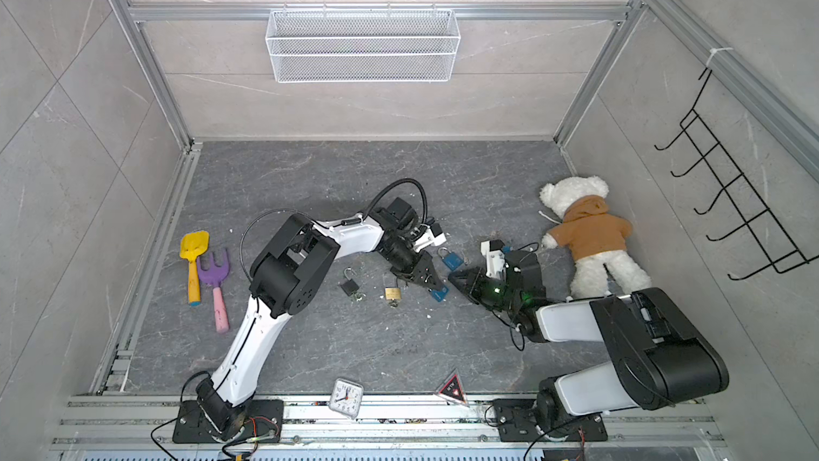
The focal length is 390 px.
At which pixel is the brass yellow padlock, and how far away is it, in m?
(392, 293), 0.911 m
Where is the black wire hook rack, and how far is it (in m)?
(698, 164), 0.763 m
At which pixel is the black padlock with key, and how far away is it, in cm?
(351, 288), 91.7 cm
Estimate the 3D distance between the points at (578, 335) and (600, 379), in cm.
6.1
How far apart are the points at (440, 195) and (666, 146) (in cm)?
51.0
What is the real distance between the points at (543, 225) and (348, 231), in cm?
63.0
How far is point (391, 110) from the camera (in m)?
1.190
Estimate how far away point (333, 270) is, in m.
0.956
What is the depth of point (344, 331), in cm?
86.1
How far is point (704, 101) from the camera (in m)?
0.772
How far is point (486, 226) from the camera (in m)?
1.034
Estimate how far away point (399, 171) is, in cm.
116.1
